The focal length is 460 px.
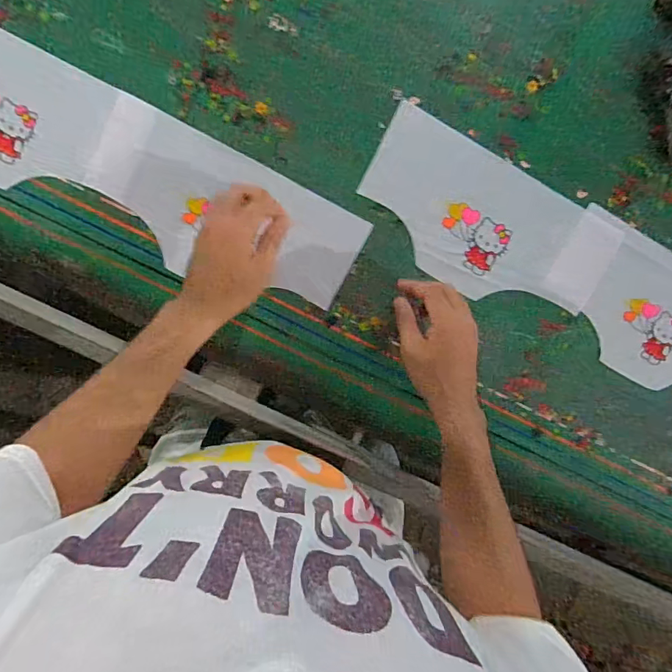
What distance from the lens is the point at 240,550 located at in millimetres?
305

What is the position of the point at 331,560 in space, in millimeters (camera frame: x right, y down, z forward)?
(-3, 172, 354)

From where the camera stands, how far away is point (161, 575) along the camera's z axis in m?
0.261

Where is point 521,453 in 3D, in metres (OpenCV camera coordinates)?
(0.249, 0.158, 0.622)

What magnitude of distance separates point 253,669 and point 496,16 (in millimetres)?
635

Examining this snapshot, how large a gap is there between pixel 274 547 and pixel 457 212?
1.372 ft

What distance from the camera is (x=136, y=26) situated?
505 mm

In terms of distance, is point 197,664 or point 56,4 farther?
point 56,4

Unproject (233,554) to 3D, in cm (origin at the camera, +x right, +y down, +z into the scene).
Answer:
(-6.7, 14.2, 30.0)

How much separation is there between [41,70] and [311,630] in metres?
0.593

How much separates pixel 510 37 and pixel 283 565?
1.895ft

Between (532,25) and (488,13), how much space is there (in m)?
0.051

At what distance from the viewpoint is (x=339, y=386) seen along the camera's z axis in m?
0.579

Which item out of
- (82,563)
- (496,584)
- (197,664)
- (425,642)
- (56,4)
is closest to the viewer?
(197,664)

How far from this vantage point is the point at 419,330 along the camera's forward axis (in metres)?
0.483

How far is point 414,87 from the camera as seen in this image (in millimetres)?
526

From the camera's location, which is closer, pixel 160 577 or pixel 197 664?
pixel 197 664

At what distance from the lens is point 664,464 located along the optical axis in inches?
24.11

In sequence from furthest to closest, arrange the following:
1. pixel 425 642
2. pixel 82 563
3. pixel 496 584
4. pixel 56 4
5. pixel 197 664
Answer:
pixel 56 4 > pixel 496 584 > pixel 425 642 > pixel 82 563 > pixel 197 664

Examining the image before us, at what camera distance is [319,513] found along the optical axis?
405mm

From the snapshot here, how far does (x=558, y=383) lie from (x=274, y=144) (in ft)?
1.481

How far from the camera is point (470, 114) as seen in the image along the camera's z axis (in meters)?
0.534

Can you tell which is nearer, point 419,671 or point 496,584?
point 419,671
